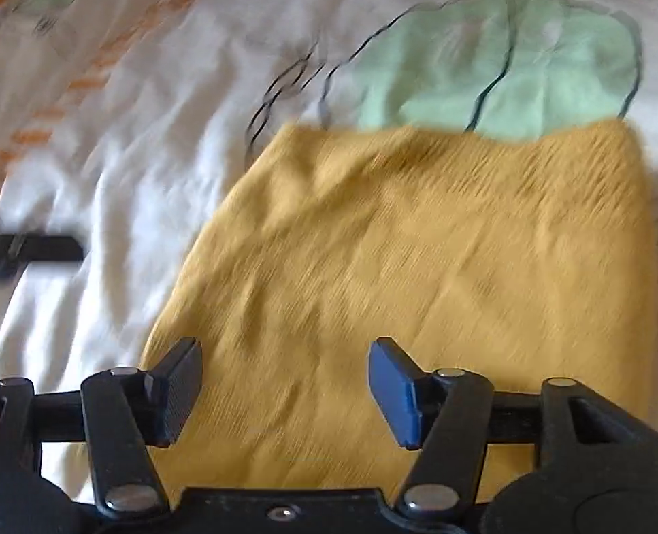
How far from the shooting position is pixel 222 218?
0.762ft

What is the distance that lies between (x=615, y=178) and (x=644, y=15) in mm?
232

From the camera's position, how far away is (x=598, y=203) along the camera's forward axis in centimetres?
17.6

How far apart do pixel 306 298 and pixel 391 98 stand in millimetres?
182

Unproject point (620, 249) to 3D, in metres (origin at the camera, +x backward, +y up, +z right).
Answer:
(-0.163, 0.004, 0.106)

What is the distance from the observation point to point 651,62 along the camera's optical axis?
26.5 cm

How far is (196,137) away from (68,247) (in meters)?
0.19

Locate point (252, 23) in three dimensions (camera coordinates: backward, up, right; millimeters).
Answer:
(-450, 236, -72)

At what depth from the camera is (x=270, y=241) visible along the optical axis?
219mm

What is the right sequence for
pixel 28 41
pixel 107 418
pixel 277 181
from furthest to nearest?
pixel 28 41, pixel 277 181, pixel 107 418

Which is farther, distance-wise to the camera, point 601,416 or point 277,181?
point 277,181

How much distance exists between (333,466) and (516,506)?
0.12 metres

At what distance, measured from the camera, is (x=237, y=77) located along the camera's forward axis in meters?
0.38

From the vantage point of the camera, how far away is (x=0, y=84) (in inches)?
19.67

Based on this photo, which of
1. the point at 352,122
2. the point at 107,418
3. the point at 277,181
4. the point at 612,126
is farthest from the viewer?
the point at 352,122

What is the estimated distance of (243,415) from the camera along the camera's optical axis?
0.18 m

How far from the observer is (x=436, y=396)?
100 millimetres

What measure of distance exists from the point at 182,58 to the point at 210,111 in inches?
4.73

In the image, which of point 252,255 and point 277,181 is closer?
point 252,255

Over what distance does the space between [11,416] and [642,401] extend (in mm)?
172

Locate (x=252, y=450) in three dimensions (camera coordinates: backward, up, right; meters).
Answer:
(-0.176, -0.068, -0.027)

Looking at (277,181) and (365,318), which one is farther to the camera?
(277,181)

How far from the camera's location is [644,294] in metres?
0.16
